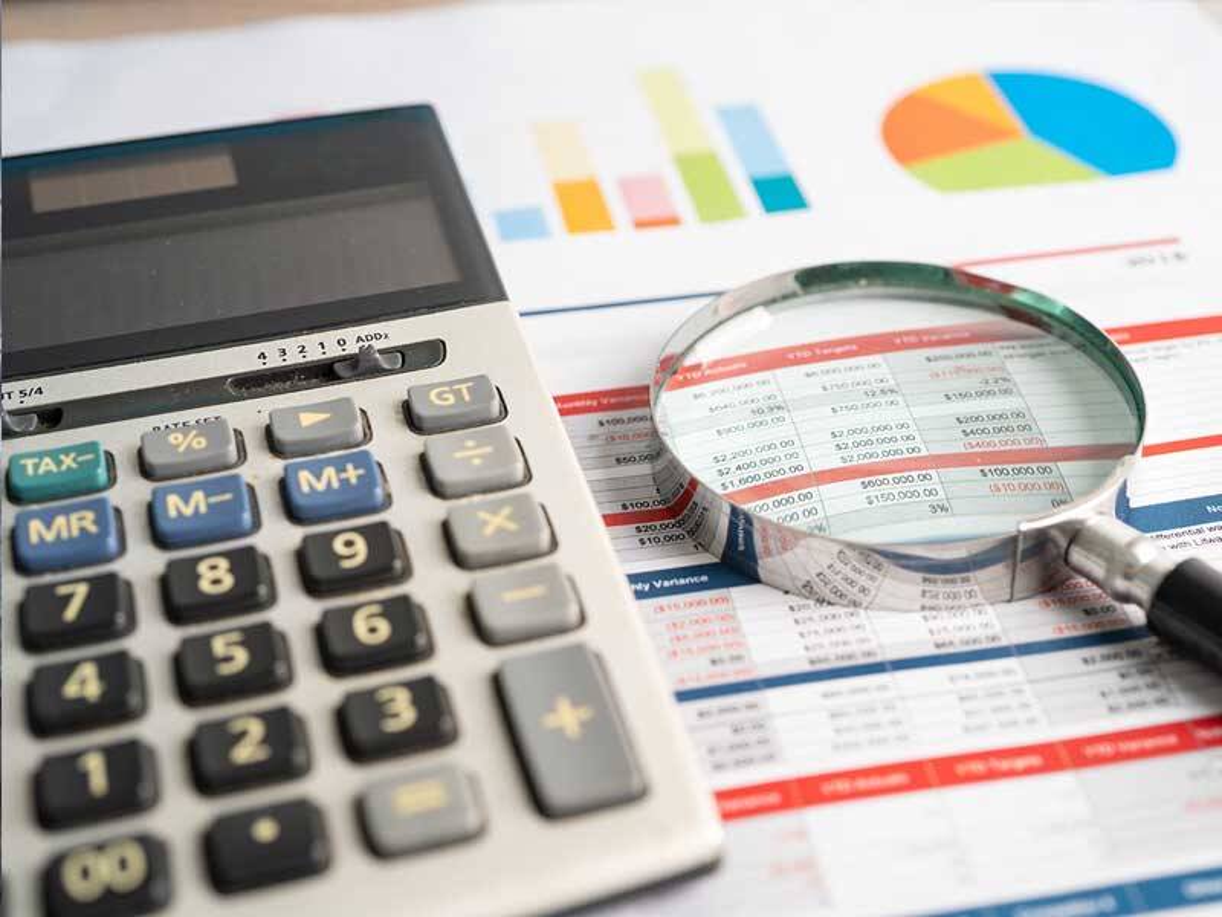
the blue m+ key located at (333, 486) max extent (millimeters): 13
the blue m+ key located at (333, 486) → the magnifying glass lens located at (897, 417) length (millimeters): 92
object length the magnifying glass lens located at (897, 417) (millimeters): 76
